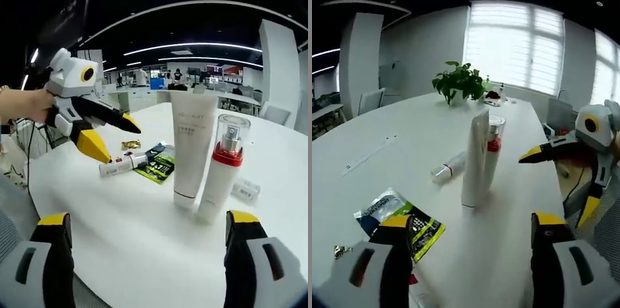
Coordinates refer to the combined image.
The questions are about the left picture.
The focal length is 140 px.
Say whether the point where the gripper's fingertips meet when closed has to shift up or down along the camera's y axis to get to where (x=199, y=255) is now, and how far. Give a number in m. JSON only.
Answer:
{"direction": "down", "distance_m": 0.091}

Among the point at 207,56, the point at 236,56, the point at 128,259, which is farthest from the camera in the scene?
the point at 207,56

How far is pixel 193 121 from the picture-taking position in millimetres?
157

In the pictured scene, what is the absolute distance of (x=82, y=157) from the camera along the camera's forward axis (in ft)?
1.335

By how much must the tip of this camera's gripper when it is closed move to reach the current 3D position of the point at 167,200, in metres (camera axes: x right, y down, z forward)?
(0.020, 0.033, 0.121)

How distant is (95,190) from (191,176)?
209mm

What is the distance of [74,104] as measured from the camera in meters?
0.190

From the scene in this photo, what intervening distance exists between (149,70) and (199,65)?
92.51 inches

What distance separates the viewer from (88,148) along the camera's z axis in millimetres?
147

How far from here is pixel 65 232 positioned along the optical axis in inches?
2.64

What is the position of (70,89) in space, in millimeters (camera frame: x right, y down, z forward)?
(-124, -98, 160)

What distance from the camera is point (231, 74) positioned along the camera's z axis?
488.6cm

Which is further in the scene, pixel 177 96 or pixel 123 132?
pixel 123 132

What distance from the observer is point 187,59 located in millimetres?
5063

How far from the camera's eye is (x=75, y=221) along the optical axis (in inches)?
8.00

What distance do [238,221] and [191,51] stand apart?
6.672 m

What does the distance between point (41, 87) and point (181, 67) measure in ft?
21.775

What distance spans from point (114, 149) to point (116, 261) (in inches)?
13.72

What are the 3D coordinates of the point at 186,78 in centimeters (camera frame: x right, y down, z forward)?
(147.5, -329.6, 516.9)

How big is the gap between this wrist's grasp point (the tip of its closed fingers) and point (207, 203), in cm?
9.1

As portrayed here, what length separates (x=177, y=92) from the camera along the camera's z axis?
0.508ft

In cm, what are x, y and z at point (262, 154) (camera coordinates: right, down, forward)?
(37.6, 0.1, 36.1)

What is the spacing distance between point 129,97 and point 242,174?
3117mm

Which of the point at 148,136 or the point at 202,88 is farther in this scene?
the point at 202,88

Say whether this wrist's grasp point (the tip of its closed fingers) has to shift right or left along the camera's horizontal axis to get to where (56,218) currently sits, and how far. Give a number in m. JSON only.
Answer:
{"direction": "left", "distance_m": 0.081}

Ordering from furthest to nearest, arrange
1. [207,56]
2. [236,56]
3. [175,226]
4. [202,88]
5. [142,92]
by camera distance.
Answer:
[207,56]
[236,56]
[142,92]
[202,88]
[175,226]
